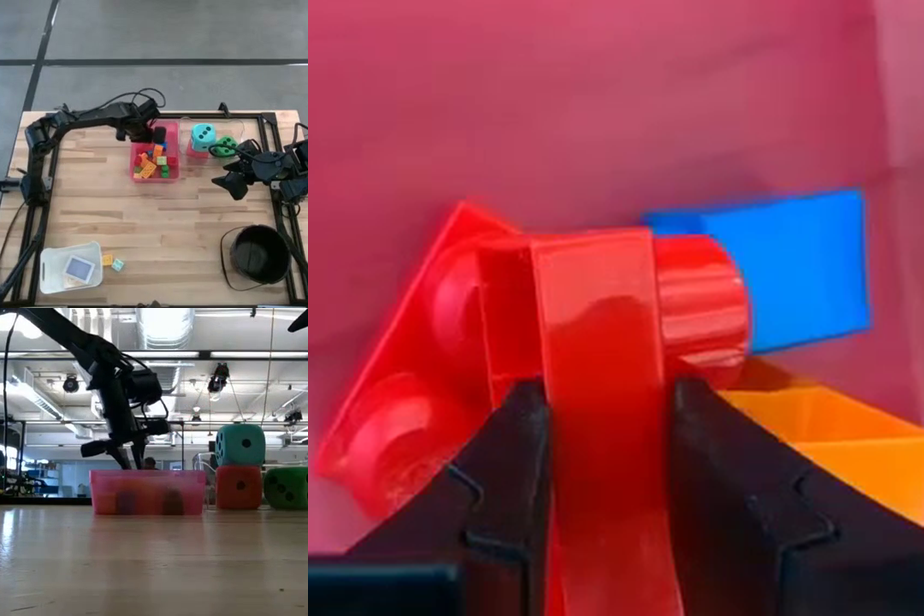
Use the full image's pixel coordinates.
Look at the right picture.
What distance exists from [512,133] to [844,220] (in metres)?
0.075

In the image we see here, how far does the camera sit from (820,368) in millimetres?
199

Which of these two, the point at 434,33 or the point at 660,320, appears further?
the point at 434,33

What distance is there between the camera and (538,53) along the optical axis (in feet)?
0.521

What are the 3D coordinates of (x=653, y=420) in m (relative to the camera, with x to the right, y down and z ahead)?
(0.005, 0.015, 0.096)

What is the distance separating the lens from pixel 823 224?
15.3 cm

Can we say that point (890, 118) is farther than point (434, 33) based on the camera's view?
Yes

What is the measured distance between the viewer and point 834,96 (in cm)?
18.7

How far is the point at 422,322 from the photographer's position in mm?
134

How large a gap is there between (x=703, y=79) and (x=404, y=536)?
0.469 ft

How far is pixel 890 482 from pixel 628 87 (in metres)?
0.102

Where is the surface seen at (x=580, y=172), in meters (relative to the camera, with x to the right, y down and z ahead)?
(-0.009, -0.032, 0.167)

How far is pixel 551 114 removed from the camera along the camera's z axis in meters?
0.162

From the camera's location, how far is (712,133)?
17.7 cm

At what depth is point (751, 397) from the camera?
132 millimetres

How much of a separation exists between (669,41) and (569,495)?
11.8cm
